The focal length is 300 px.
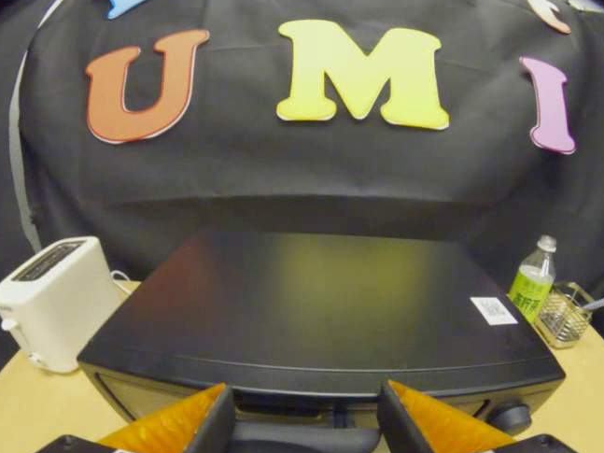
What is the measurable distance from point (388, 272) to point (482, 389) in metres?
0.139

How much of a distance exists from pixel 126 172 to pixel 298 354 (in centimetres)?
60.5

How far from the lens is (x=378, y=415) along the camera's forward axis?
11.5 cm

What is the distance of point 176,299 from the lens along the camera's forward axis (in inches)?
7.94

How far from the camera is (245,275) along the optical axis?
237mm

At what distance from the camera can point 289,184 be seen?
0.583 meters

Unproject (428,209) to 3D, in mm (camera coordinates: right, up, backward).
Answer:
(263, 48, -591)

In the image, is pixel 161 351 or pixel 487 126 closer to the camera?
pixel 161 351

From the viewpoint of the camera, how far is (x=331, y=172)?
0.576 m

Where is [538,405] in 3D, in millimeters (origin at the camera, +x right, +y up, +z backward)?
(168, -134, -121)

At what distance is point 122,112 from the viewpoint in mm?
525

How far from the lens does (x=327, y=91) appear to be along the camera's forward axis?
53.3 cm

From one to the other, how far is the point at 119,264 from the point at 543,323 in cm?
93.0

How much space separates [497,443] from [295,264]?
0.700ft

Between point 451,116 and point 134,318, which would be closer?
point 134,318

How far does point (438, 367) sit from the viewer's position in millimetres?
134

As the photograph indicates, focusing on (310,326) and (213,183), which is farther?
(213,183)

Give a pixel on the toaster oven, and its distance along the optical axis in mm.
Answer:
[312,316], 184 mm
